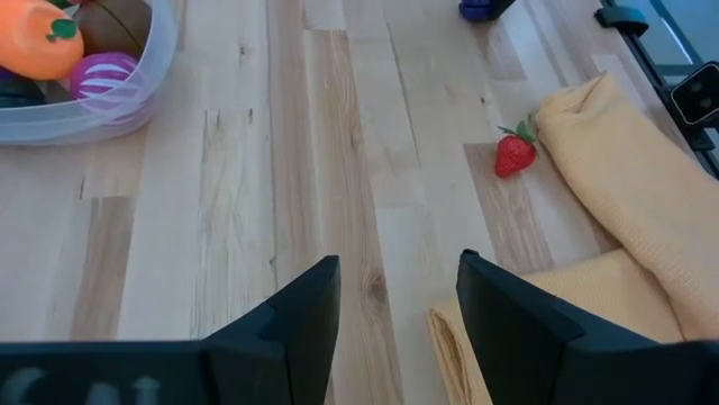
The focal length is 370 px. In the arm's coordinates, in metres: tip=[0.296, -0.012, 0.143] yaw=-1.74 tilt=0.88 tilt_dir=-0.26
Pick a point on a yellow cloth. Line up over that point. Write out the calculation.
Yellow cloth: pixel (608, 286)
Where the gripper would land: (355, 350)
Gap right in the picture ≈ 0.183 m
Gap up in the picture ≈ 0.043 m
Picture right, in the arm's axes = (cos(yaw), sin(yaw)) = (cos(-1.74), sin(-1.74)) = (-0.168, -0.986)
Picture up, in the arm's axes = (-sin(yaw), cos(yaw)) = (0.986, -0.168)
Move = gap right × picture right + gap up × picture up = 0.183 × (-0.168, -0.986) + 0.043 × (0.986, -0.168) = (0.012, -0.188) m
New position = tip + move = (0.296, -0.012) + (0.012, -0.188) = (0.308, -0.200) m
Length of the move = √(0.012² + (-0.188)²) = 0.188 m
Lined up before the move (within 0.02 m)? 0.188 ≥ 0.02, so no
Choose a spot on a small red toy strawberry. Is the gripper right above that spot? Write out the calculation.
Small red toy strawberry: pixel (515, 147)
Where the gripper would land: (355, 350)
Gap right in the picture ≈ 0.125 m
Gap up in the picture ≈ 0.149 m
Picture right, in the arm's axes = (cos(yaw), sin(yaw)) = (cos(-1.74), sin(-1.74)) = (-0.168, -0.986)
Picture up, in the arm's axes = (-sin(yaw), cos(yaw)) = (0.986, -0.168)
Move = gap right × picture right + gap up × picture up = 0.125 × (-0.168, -0.986) + 0.149 × (0.986, -0.168) = (0.126, -0.148) m
New position = tip + move = (0.296, -0.012) + (0.126, -0.148) = (0.422, -0.160) m
Length of the move = √(0.126² + (-0.148)²) = 0.194 m
Lined up (within 0.02 m)? 0.194 ≥ 0.02, so no
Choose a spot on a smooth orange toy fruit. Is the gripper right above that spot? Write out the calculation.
Smooth orange toy fruit: pixel (41, 38)
Where the gripper would land: (355, 350)
Gap right in the picture ≈ -0.213 m
Gap up in the picture ≈ 0.173 m
Picture right, in the arm's axes = (cos(yaw), sin(yaw)) = (cos(-1.74), sin(-1.74)) = (-0.168, -0.986)
Picture up, in the arm's axes = (-sin(yaw), cos(yaw)) = (0.986, -0.168)
Move = gap right × picture right + gap up × picture up = -0.213 × (-0.168, -0.986) + 0.173 × (0.986, -0.168) = (0.206, 0.181) m
New position = tip + move = (0.296, -0.012) + (0.206, 0.181) = (0.502, 0.169) m
Length of the move = √(0.206² + 0.181²) = 0.274 m
Lined up (within 0.02 m)? 0.274 ≥ 0.02, so no
